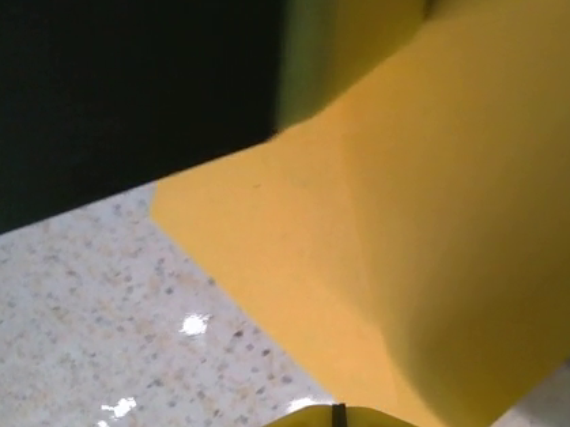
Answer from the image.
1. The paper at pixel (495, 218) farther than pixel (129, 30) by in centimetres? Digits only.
3.6
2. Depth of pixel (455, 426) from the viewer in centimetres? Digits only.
10.2
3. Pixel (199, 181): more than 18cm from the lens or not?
No
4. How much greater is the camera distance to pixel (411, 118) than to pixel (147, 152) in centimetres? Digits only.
3.7
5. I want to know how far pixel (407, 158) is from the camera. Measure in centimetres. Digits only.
9.3
